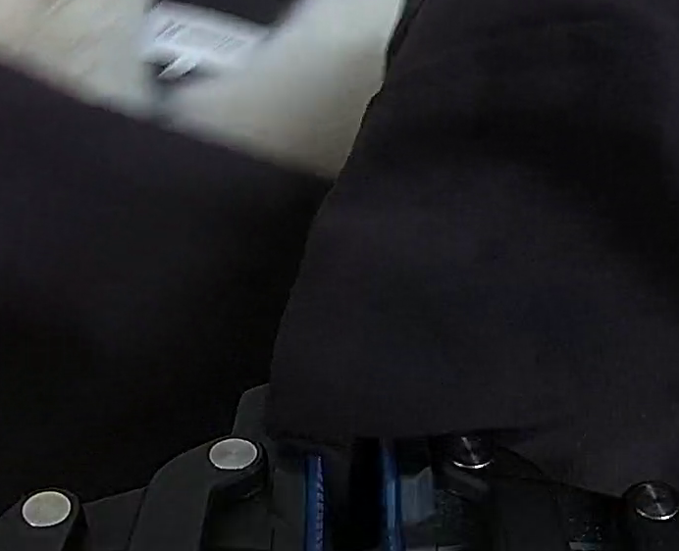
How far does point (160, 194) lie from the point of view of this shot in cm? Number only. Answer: 15.2
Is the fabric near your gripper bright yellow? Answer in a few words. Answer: No, it's very dark.
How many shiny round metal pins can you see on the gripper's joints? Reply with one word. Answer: Four
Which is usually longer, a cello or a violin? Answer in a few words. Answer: A cello is longer.
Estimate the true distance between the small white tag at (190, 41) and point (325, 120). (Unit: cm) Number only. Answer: 11.0
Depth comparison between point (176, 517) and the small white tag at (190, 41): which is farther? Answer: small white tag at (190, 41)
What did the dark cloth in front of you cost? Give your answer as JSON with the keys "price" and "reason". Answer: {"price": null, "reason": "I can't tell what the cloth cost from a photo."}
